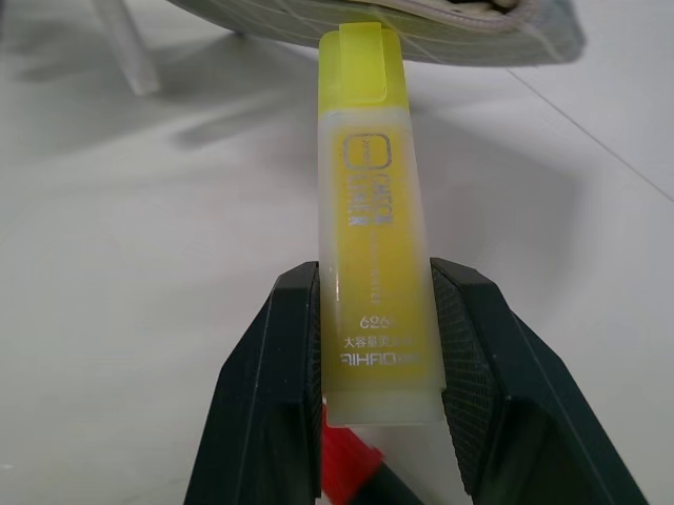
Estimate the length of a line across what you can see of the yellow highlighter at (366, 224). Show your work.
Actual span ≈ 2.3 cm
Opposite edges: (319, 227), (422, 221)
Apparent span = sqrt((422 - 319)^2 + (227 - 221)^2) = 103 px
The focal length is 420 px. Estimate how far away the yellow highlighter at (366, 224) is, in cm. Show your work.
Distance from the camera = focal length * actual span / apparent span = 420 * 2.3 / 103 = 9.4 cm
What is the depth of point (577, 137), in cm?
25.8
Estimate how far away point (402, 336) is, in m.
0.079
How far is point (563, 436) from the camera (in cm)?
5.5
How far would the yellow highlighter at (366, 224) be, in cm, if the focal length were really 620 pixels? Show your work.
Distance from the camera = focal length * actual span / apparent span = 620 * 2.3 / 103 = 13.8 cm
